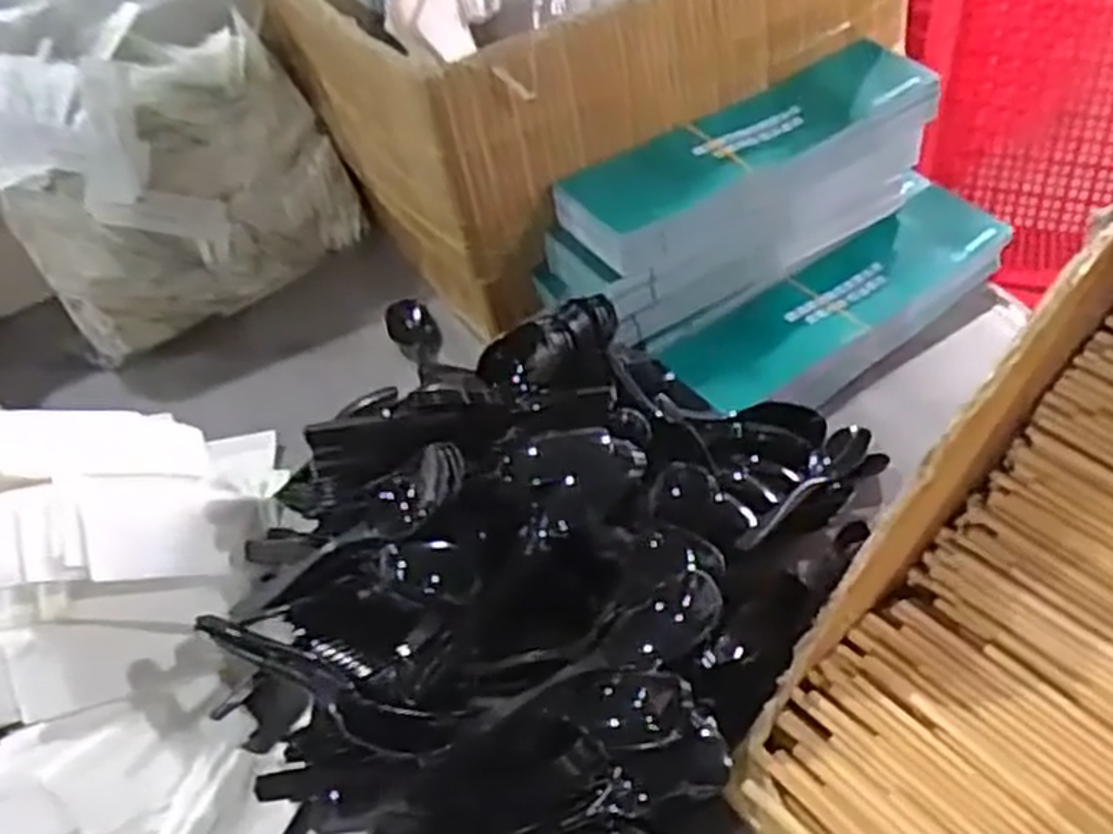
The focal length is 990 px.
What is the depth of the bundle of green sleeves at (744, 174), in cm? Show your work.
Endpoints: (580, 244), (935, 78)
True span ~ 27.2 cm
Span in the image = sqrt((935 - 580)**2 + (244 - 78)**2) = 392 px
Depth = focal length * true span / span in the image = 990 * 27.2 / 392 = 68.7 cm
